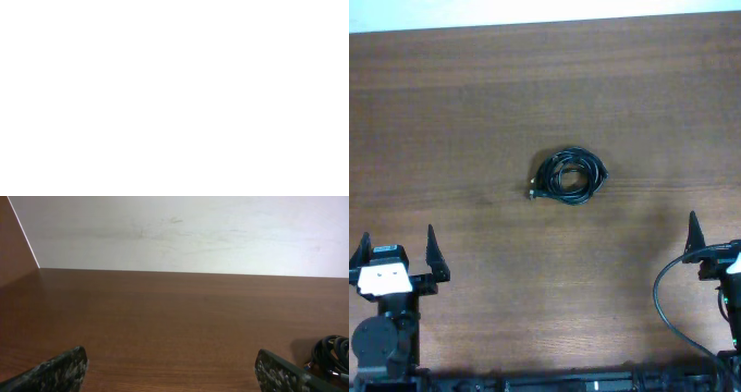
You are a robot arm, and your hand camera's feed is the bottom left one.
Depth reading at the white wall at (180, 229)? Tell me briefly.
Approximately 55 cm.
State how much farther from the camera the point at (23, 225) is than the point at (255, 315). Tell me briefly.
17 cm.
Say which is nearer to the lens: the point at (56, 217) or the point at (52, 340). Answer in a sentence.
The closer one is the point at (52, 340).
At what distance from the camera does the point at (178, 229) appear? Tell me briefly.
About 55 cm from the camera.
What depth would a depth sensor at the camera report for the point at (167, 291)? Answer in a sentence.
The depth is 51 cm.
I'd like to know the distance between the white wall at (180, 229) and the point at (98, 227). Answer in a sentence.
The distance is about 26 cm.
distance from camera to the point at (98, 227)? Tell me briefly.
Somewhere near 56 cm.
